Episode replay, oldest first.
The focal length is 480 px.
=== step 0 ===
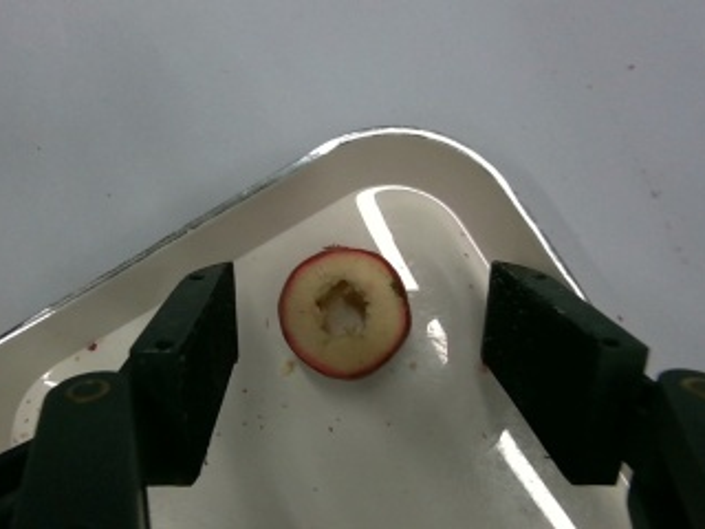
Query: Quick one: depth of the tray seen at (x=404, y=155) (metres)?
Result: 0.116
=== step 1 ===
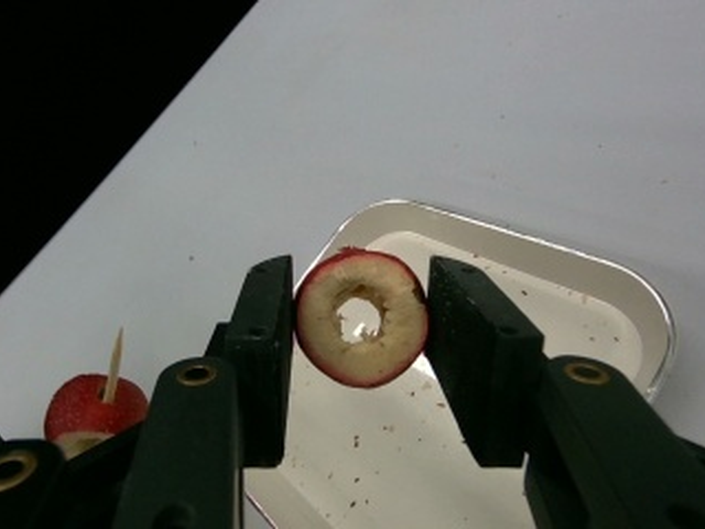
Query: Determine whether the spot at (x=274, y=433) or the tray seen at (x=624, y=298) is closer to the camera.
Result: spot at (x=274, y=433)
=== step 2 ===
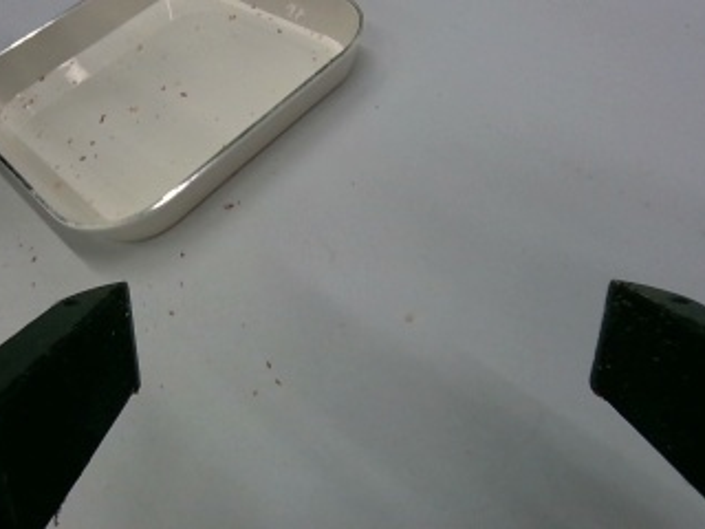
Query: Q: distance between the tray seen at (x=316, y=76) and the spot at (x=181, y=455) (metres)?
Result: 0.140
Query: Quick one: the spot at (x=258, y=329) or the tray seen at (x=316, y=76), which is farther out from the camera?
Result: tray seen at (x=316, y=76)
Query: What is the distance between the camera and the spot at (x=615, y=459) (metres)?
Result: 0.122
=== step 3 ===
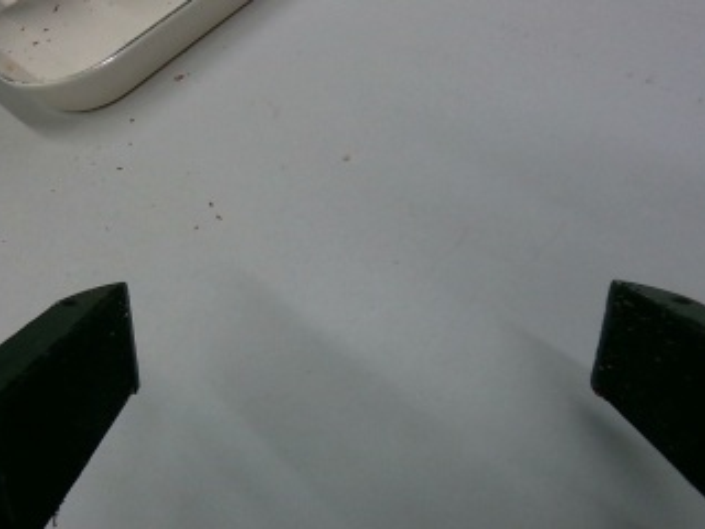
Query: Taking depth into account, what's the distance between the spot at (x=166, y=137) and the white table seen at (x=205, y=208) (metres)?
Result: 0.037
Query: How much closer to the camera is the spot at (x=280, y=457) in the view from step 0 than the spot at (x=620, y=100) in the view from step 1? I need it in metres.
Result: 0.120
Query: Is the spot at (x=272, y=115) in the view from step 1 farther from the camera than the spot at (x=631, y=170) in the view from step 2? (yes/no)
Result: yes
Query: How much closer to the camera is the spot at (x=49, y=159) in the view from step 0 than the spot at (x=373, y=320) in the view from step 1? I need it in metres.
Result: 0.095
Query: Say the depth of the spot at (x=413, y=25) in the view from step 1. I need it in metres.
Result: 0.356
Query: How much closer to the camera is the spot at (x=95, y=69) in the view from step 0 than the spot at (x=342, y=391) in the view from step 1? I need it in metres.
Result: 0.079
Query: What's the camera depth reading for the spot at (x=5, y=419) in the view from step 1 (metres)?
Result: 0.328
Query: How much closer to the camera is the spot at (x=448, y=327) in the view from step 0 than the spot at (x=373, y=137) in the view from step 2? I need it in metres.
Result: 0.069
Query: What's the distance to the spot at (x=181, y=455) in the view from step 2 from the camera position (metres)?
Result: 0.131
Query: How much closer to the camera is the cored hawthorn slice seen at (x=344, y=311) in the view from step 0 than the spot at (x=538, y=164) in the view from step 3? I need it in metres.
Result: 0.035
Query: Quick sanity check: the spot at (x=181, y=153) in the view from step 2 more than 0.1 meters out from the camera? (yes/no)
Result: yes
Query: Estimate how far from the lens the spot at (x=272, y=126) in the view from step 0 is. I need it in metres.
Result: 0.132
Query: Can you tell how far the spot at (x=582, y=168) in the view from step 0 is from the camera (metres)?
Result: 0.127
